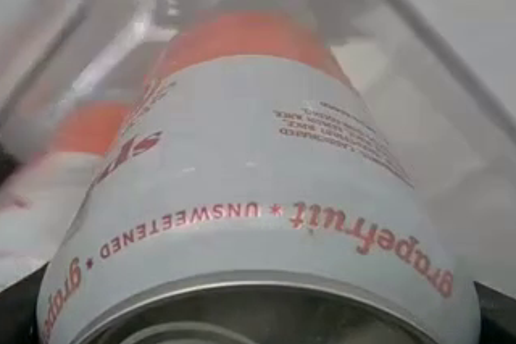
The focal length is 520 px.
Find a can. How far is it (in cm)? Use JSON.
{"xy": [257, 306], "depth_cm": 6.5}
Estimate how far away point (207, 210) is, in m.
0.067
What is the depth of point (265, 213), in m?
0.065
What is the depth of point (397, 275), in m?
0.063
